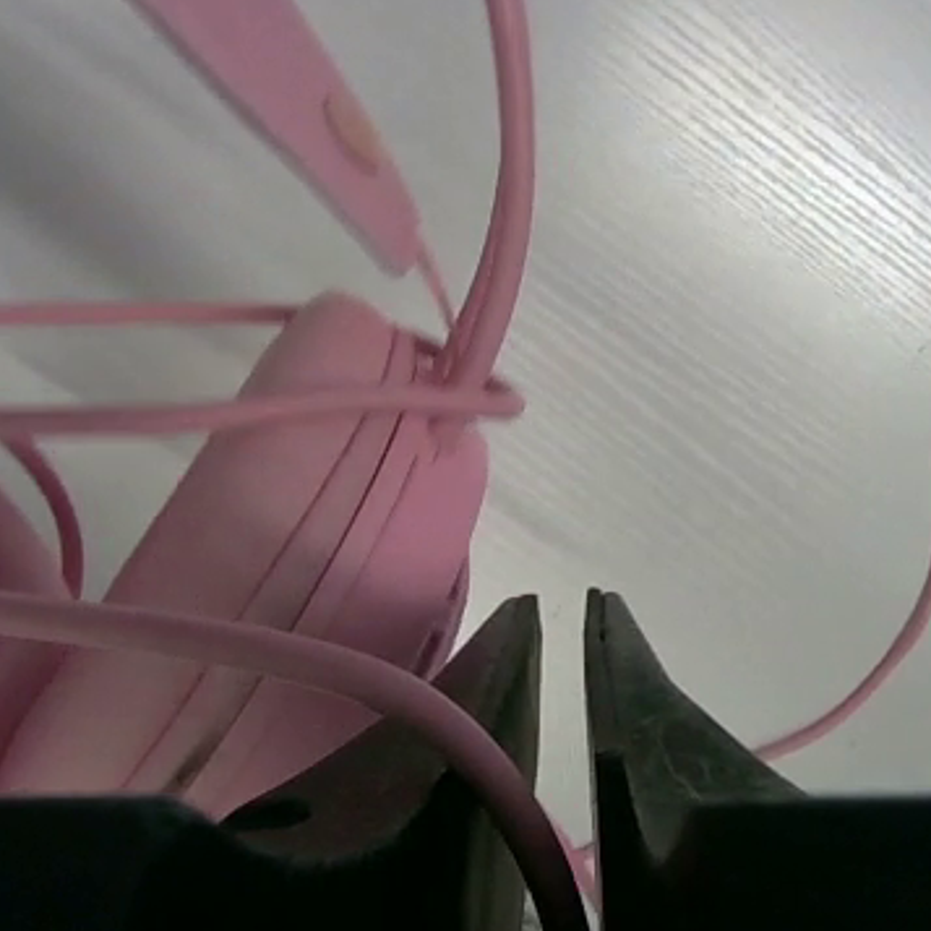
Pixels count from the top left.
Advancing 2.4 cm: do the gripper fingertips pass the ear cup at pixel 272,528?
Yes.
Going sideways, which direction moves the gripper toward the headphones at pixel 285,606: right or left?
Left.
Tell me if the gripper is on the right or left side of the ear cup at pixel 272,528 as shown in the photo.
Right.
